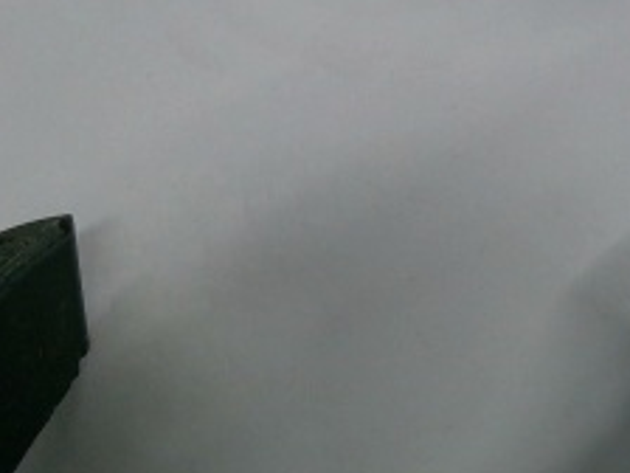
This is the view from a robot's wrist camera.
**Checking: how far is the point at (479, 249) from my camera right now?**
Its depth is about 0.110 m.

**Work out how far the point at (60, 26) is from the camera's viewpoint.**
Approximately 0.130 m.

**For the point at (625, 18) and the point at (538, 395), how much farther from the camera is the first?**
By about 0.028 m.

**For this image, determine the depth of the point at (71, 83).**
I'd say 0.124 m.

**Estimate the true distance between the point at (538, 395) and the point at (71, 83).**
Just about 0.106 m.

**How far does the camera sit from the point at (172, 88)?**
0.123 m or so.

